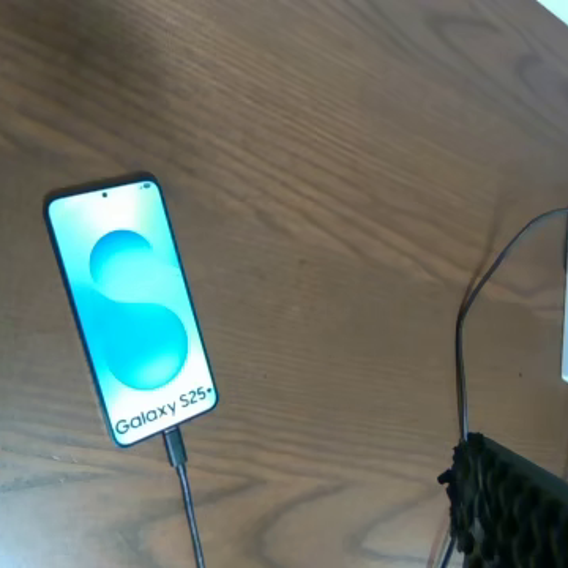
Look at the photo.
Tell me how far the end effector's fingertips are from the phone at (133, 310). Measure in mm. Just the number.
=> 227
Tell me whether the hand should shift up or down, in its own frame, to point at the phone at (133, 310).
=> down
